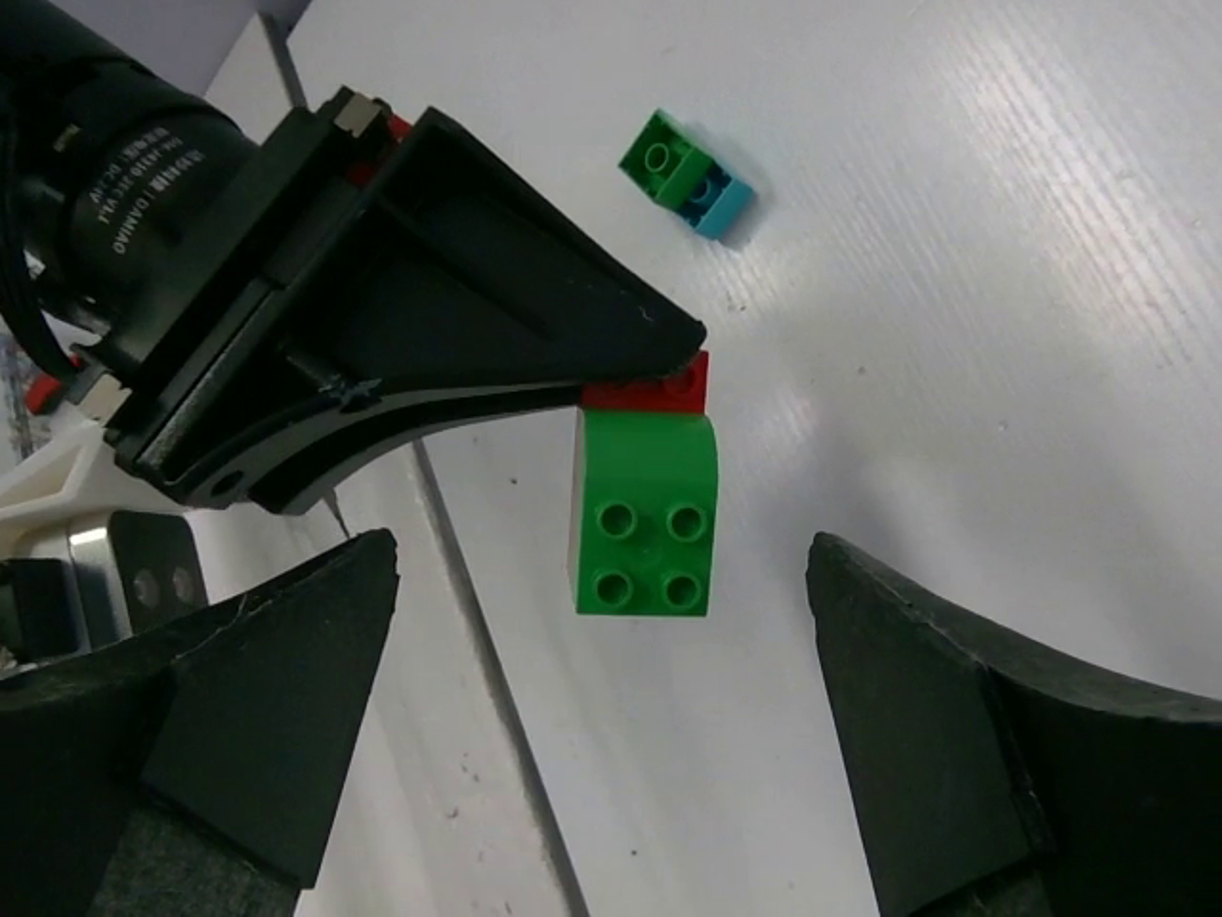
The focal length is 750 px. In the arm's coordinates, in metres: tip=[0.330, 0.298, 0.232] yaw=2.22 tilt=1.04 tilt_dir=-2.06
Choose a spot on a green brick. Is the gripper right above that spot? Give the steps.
Green brick: at (646, 467)
Where the gripper would land: (667, 539)
Error right in the image ≈ -0.004 m
Error up in the image ≈ 0.016 m
Image right, in the arm's axes = (cos(yaw), sin(yaw)) = (cos(2.22), sin(2.22)) = (-0.605, 0.797)
Image up, in the arm's axes = (-sin(yaw), cos(yaw)) = (-0.797, -0.605)
Move = error right × image right + error up × image up = -0.004 × (-0.605, 0.797) + 0.016 × (-0.797, -0.605) = (-0.010, -0.013) m
New position = tip + move = (0.330, 0.298) + (-0.010, -0.013) = (0.320, 0.285) m
Distance to move = √((-0.010)² + (-0.013)²) = 0.016 m
Lined up (within 0.02 m)? 0.016 < 0.02, so yes
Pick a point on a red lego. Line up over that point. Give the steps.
Red lego: at (680, 392)
Where the gripper would land: (667, 539)
Error right in the image ≈ -0.006 m
Error up in the image ≈ 0.035 m
Image right, in the arm's axes = (cos(yaw), sin(yaw)) = (cos(2.22), sin(2.22)) = (-0.605, 0.797)
Image up, in the arm's axes = (-sin(yaw), cos(yaw)) = (-0.797, -0.605)
Move = error right × image right + error up × image up = -0.006 × (-0.605, 0.797) + 0.035 × (-0.797, -0.605) = (-0.024, -0.026) m
New position = tip + move = (0.330, 0.298) + (-0.024, -0.026) = (0.306, 0.272) m
Distance to move = √((-0.024)² + (-0.026)²) = 0.035 m
Lined up before the move (within 0.02 m)? 0.035 ≥ 0.02, so no
